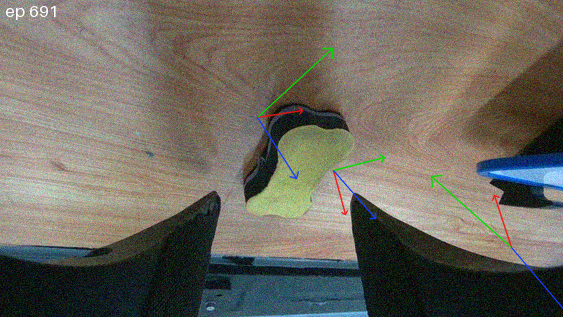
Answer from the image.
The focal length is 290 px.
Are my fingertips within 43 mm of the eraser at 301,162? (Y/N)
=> Y.
